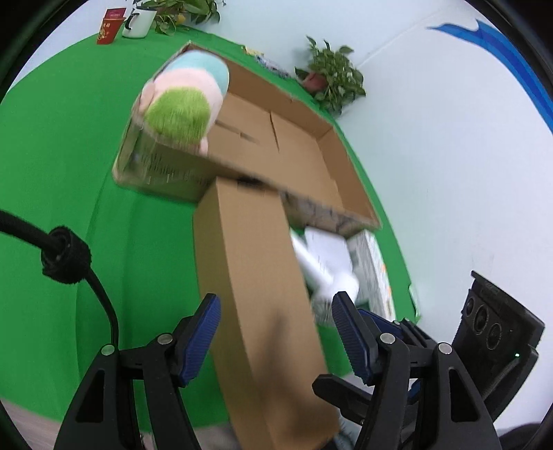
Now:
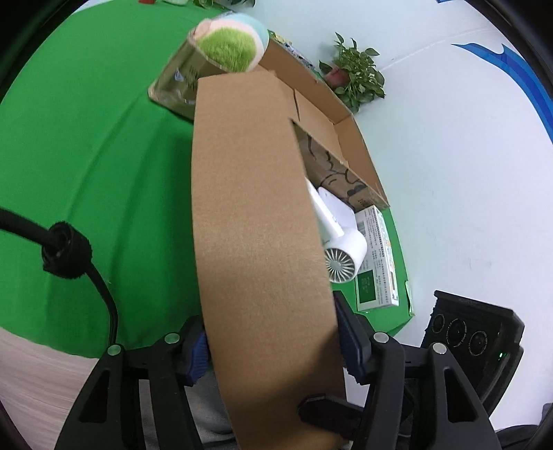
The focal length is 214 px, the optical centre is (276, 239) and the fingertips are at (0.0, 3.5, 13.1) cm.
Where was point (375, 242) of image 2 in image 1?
[369, 271]
